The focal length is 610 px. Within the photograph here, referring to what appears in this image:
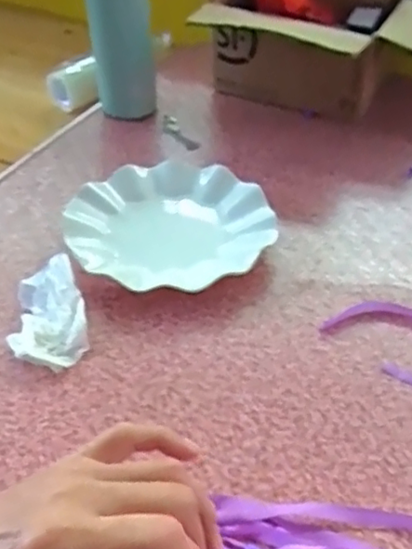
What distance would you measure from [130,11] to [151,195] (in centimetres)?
17.9

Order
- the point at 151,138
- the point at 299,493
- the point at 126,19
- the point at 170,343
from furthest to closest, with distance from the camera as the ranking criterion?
1. the point at 151,138
2. the point at 126,19
3. the point at 170,343
4. the point at 299,493

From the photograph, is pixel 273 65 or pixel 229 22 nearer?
pixel 229 22

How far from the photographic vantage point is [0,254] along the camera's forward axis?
23.01 inches

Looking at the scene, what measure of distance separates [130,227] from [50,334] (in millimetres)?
150

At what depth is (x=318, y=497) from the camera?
0.385 m

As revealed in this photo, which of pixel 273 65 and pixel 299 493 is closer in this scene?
pixel 299 493

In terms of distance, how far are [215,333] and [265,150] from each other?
0.931 ft

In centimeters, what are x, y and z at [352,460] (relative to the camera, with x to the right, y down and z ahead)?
(10.0, 12.7, 40.3)

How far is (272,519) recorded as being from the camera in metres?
0.364

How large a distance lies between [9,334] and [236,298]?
0.605 feet

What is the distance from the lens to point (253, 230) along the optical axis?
56.8 centimetres

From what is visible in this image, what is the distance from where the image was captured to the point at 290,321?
19.88 inches

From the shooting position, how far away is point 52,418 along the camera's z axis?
43.9cm

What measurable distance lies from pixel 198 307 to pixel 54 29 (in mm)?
663

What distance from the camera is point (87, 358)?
0.479m

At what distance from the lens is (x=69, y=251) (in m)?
0.542

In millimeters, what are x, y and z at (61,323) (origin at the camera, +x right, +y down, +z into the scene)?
(-113, 40, 493)

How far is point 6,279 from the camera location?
0.548 meters

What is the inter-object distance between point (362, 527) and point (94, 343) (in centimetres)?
24.6

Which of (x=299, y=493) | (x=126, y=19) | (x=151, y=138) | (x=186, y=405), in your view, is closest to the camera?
(x=299, y=493)

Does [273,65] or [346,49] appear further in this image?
[273,65]

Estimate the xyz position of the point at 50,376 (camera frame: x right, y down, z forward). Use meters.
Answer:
(-0.116, 0.078, 0.467)
